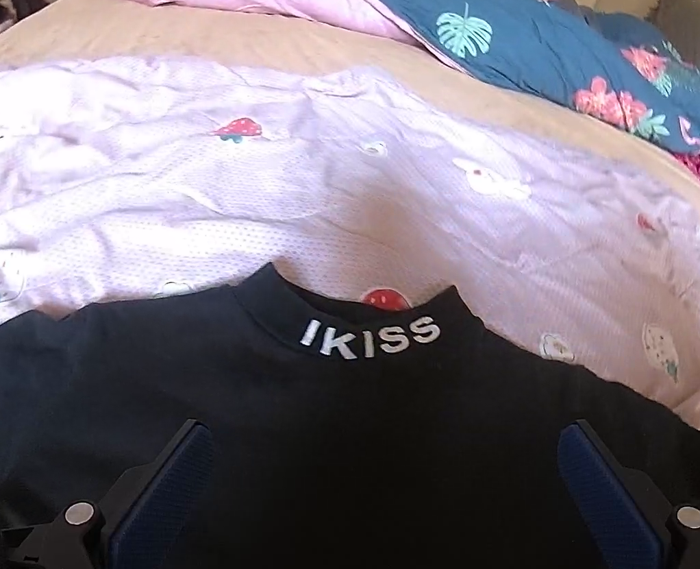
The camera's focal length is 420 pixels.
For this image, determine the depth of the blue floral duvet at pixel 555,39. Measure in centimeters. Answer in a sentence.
The depth of the blue floral duvet at pixel 555,39 is 68.3 cm.
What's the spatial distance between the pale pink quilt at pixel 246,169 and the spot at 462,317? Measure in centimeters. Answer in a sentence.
In the real scene, the pale pink quilt at pixel 246,169 and the spot at 462,317 are separated by 22.9 cm, point to point.
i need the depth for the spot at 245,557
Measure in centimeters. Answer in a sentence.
The camera sees the spot at 245,557 at a depth of 17.3 cm.
